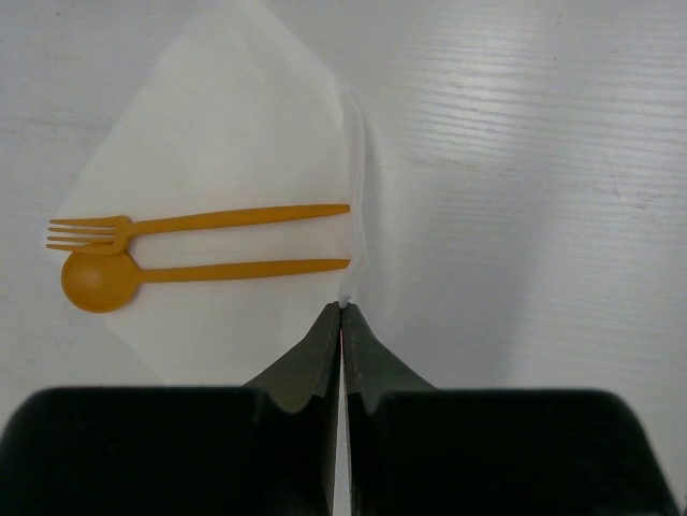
Prompt: Pick the nearer of point (521, 277) and point (114, 48).
Response: point (521, 277)

Prompt: quick q: point (549, 161) under 90 mm from the cam? Return a boolean.
Response: false

Prompt: depth of point (528, 75)
I need it in mm. A rough figure will do.
Response: 181 mm

Prompt: Next, the distance between point (521, 277) and point (57, 356). I need it in mm. A rough figure will do.
Response: 291 mm

Prompt: Tell me how far it is between point (549, 161) and point (528, 75). I need it in mm. A rough figure will do.
Response: 38 mm

